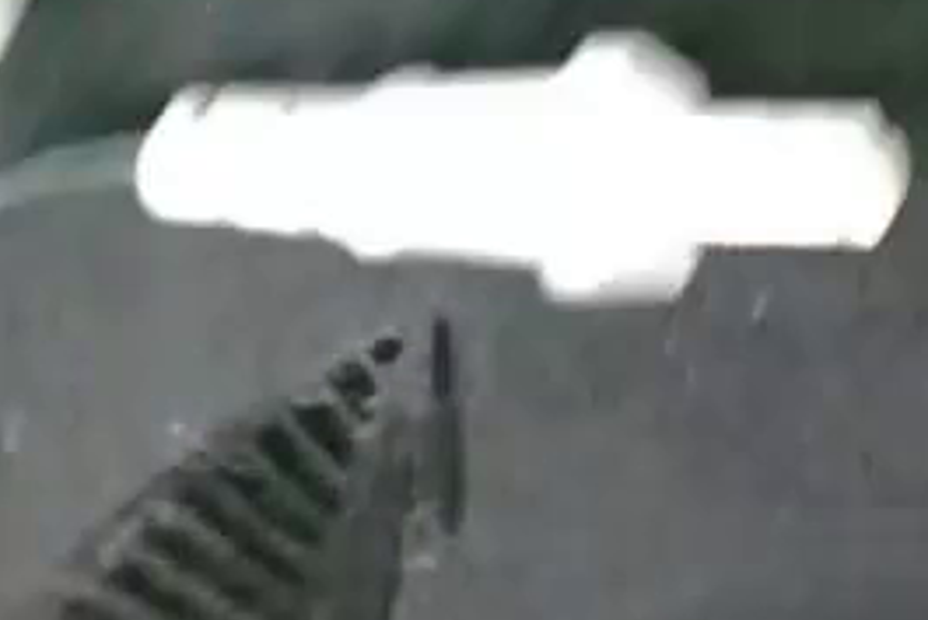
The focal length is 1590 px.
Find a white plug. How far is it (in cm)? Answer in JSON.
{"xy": [593, 173], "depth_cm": 12.2}
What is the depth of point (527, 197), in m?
0.125
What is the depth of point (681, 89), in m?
0.118
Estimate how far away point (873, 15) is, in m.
0.112
